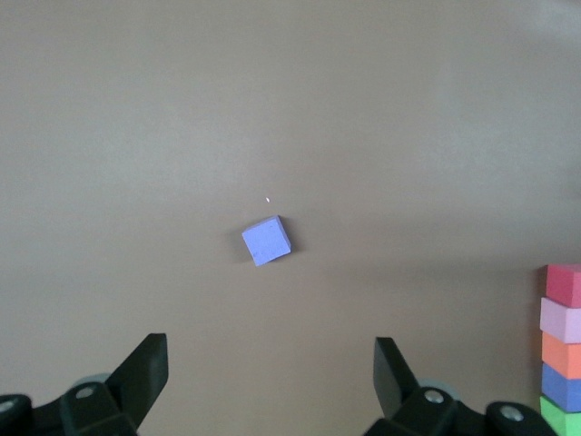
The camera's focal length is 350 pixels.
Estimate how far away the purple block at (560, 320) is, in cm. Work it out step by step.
True span ~ 6.0 cm
Edge pixels: (560, 304), (560, 340)
Span in the image = 340 - 304 = 36 px
Depth = focal length * true span / span in the image = 350 * 6.0 / 36 = 58.3 cm
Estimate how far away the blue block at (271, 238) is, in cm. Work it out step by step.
True span ~ 6.4 cm
Edge pixels: (249, 248), (285, 232)
Span in the image = sqrt((285 - 249)**2 + (248 - 232)**2) = 39 px
Depth = focal length * true span / span in the image = 350 * 6.4 / 39 = 57.4 cm
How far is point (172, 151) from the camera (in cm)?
61.2
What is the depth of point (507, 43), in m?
0.589
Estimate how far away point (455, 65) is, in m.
0.593
